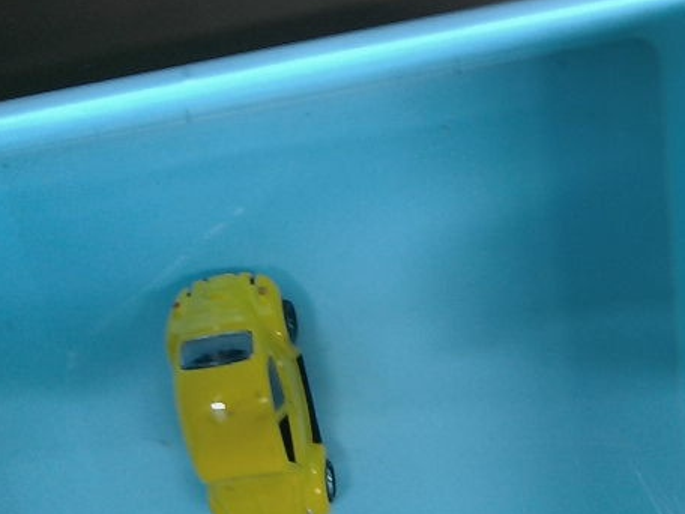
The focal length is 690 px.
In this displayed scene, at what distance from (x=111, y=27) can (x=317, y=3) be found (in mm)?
77

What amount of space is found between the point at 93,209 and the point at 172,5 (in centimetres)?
8.2

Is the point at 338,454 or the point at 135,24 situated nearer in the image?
the point at 135,24

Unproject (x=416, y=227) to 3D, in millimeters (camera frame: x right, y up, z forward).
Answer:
(28, 11, 263)

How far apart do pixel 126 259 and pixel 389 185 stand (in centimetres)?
10.6

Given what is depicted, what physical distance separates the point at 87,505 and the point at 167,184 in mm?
144

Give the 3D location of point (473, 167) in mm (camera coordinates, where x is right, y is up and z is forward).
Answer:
(49, 33, 256)

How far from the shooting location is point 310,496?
0.850 ft

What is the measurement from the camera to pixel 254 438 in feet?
0.794

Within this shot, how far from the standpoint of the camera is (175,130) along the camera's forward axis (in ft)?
0.853

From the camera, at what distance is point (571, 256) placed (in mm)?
262

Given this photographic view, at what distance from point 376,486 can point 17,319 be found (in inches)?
6.35

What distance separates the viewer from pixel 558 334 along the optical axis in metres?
0.270

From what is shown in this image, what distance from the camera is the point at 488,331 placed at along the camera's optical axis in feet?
0.891

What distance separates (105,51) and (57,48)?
0.061 feet

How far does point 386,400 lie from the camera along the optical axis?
0.922 feet

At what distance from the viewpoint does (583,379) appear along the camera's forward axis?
27.3 cm

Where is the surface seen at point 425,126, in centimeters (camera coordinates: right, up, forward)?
(3.1, 4.8, 25.4)

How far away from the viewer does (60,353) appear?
0.284m

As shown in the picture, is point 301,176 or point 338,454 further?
point 338,454

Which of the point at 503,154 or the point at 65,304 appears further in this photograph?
the point at 65,304
